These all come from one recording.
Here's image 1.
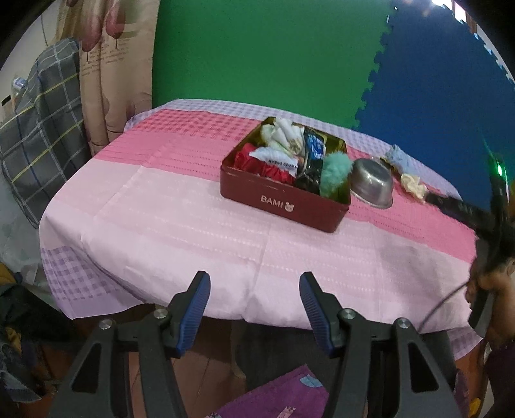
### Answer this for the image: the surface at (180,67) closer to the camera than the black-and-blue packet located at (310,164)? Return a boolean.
False

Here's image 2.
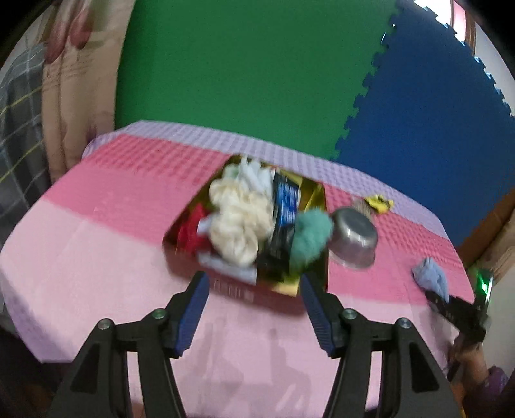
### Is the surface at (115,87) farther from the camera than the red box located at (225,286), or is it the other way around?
The surface at (115,87)

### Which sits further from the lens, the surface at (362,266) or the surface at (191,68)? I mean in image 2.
The surface at (191,68)

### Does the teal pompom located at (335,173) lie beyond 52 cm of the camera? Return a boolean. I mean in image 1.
False

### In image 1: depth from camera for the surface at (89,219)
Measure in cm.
23.0 cm

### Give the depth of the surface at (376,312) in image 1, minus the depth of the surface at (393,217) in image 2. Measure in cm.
-25.3 cm

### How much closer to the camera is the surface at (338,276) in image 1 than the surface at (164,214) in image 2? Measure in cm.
5.4 cm

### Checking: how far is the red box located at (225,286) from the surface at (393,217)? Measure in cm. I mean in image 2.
48.9 cm

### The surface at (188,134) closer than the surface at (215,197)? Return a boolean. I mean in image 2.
False

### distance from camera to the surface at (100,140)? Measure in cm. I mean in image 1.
48.2 cm

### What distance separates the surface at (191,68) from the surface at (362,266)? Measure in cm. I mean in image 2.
64.8 cm

